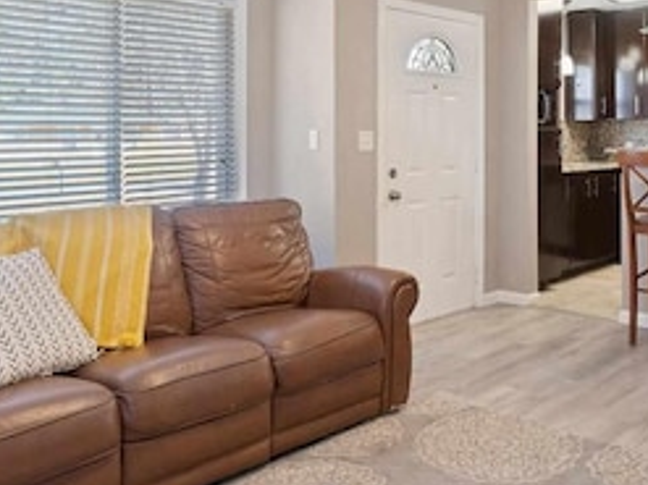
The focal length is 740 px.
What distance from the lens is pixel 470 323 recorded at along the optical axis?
5001 millimetres

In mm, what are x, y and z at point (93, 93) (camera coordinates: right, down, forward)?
(-1166, -807, 4148)

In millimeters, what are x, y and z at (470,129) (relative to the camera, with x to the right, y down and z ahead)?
(1079, -820, 5239)

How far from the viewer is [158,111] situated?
4378 millimetres

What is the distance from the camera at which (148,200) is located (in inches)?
173

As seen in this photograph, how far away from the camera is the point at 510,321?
5006 mm

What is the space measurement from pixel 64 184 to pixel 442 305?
2.51 m

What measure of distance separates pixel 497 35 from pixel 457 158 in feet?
3.32

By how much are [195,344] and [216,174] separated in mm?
1884

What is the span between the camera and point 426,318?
513 cm

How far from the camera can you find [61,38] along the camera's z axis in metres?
4.01

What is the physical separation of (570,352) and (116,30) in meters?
3.10

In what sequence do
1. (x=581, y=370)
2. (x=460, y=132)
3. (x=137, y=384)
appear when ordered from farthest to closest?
1. (x=460, y=132)
2. (x=581, y=370)
3. (x=137, y=384)

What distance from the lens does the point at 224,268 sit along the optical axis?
3494 mm

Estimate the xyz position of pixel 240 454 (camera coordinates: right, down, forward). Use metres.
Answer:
(-0.27, 0.75, 2.93)

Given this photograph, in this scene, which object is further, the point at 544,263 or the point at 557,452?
the point at 544,263

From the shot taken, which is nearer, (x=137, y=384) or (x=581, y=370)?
(x=137, y=384)

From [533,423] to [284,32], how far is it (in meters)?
2.79

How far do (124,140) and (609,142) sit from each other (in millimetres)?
5113

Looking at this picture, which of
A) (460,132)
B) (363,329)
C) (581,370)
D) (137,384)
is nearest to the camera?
(137,384)

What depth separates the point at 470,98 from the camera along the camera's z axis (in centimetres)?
520

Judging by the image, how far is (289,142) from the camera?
15.4 ft

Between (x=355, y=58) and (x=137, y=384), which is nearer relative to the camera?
(x=137, y=384)
